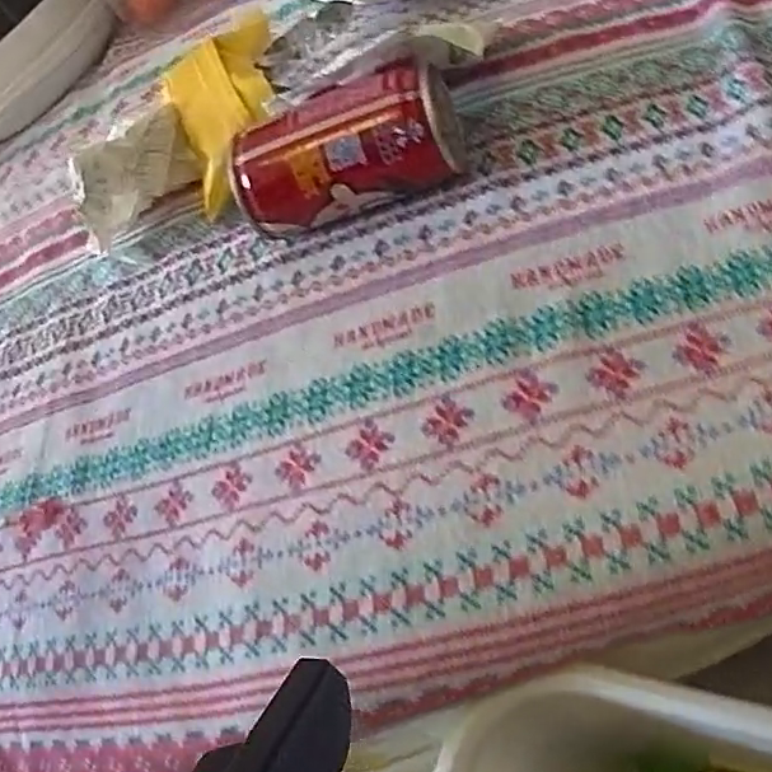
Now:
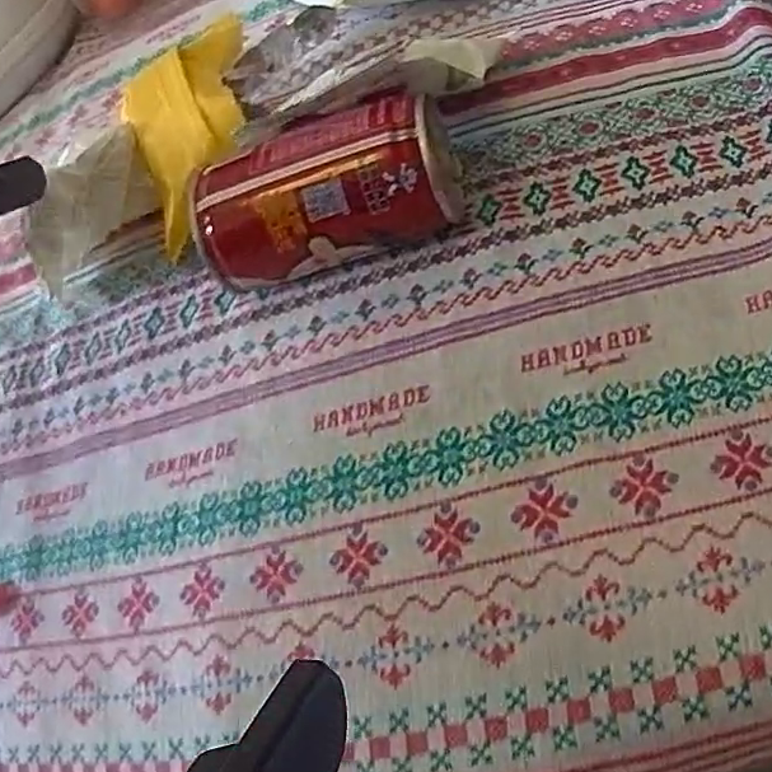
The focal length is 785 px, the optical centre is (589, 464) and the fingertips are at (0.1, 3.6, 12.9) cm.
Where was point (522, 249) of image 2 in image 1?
[514, 193]
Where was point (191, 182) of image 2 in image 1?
[228, 147]
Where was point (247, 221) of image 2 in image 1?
[278, 175]
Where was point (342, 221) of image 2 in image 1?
[360, 170]
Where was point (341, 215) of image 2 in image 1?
[359, 165]
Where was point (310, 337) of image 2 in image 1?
[332, 273]
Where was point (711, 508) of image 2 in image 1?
[673, 387]
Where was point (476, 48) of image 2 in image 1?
[474, 30]
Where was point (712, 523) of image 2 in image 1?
[673, 399]
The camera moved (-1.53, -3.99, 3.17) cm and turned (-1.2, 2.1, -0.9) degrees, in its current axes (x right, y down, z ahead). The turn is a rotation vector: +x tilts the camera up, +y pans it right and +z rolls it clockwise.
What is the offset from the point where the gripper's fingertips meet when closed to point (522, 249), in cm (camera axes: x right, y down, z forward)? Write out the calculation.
In image 1: (514, 193)
Lens distortion: too large to triangulate
Estimated depth ≈ 25.4 cm
Right of the camera = (x - centre x) · depth / focal length = (522 - 589) · 25.4 / 785 = -2.2 cm
Down from the camera = (y - centre y) · depth / focal length = (249 - 464) · 25.4 / 785 = -7.0 cm
From the fingertips = (right, down, depth) - fingertips = (-2.2, -7.0, 25.4) - (0.1, 3.6, 12.9) = (-2.3, -10.6, 12.5) cm
Would closing now pinch that exact spot? no
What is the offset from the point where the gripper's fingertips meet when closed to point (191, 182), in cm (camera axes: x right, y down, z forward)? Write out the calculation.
In image 1: (228, 147)
Lens distortion: too large to triangulate
Estimated depth ≈ 23.3 cm
Right of the camera ≈ -13.7 cm
Down from the camera ≈ -9.7 cm
From the fingertips = (right, down, depth) - fingertips = (-13.7, -9.7, 23.3) - (0.1, 3.6, 12.9) = (-13.8, -13.3, 10.4) cm
Would closing now pinch that exact spot? no
